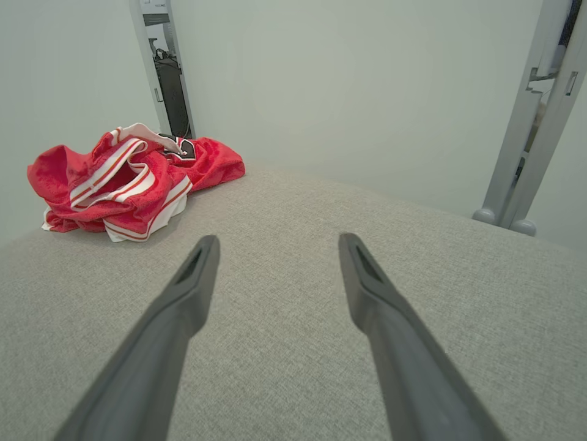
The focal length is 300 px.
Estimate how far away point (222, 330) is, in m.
0.235
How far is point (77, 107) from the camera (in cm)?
70.8
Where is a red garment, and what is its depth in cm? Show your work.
Position in the image: (142, 163)
Endpoints: (47, 209), (235, 153)
Span in pixels = sqrt((235 - 47)^2 + (209 - 153)^2) = 196 px
Physical span ≈ 26.4 cm
Distance from the camera = focal length * physical span / span in pixels = 300 * 26.4 / 196 = 40.4 cm
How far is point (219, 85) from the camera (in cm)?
96.3
